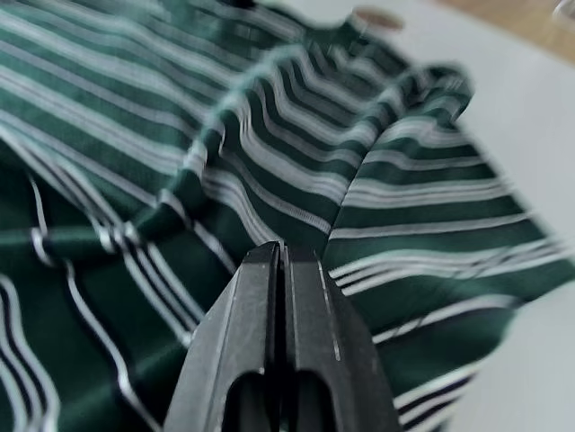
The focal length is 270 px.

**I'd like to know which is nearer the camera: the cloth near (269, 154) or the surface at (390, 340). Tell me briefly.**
The nearer one is the surface at (390, 340).

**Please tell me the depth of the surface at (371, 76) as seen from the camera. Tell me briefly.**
Roughly 19.7 cm.

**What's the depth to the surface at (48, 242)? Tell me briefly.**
Around 8.9 cm.

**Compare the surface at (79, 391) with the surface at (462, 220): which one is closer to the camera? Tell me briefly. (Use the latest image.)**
That would be the surface at (79, 391).

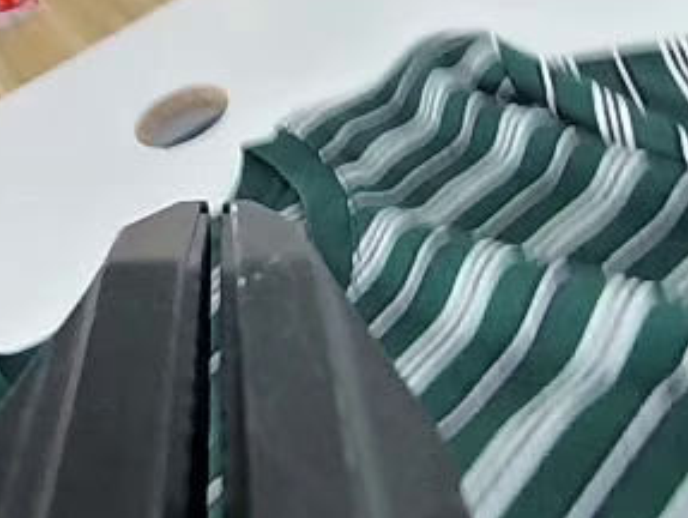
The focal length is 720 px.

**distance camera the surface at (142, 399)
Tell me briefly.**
6.0 cm.

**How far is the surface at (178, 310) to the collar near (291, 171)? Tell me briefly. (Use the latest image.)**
Best guess: 22.2 cm.

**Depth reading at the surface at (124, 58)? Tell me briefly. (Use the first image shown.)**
That's 17.6 cm.

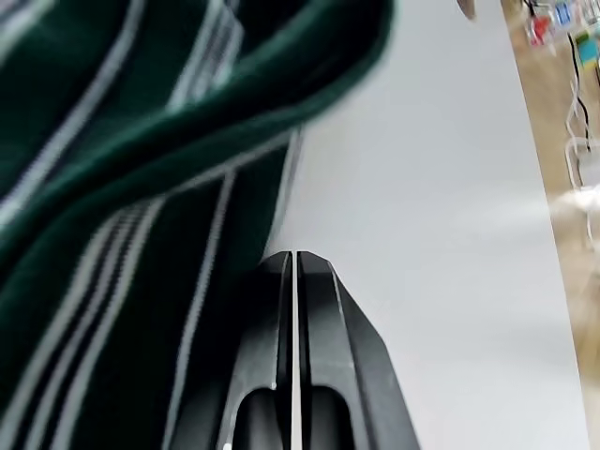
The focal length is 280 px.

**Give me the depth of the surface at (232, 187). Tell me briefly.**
Around 9.0 cm.

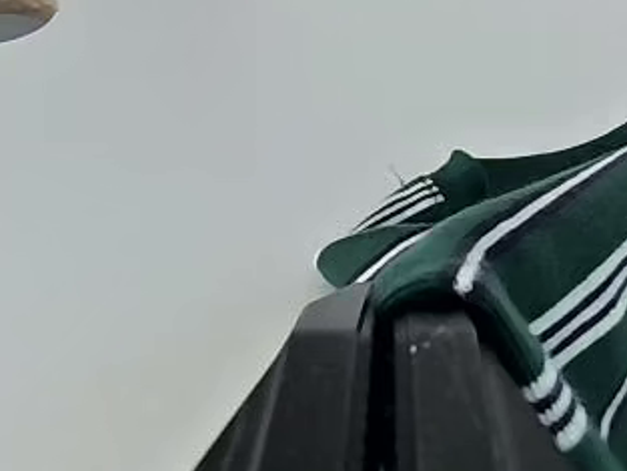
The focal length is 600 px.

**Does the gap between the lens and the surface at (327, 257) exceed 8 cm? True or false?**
True.

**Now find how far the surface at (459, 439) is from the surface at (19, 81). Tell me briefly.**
They're about 21.7 cm apart.

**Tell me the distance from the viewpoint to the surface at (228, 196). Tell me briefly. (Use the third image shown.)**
Depth: 9.0 cm.

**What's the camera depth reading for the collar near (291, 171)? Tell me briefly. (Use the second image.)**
It's about 28.7 cm away.

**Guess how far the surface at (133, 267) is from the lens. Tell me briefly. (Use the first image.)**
9.2 cm, roughly.

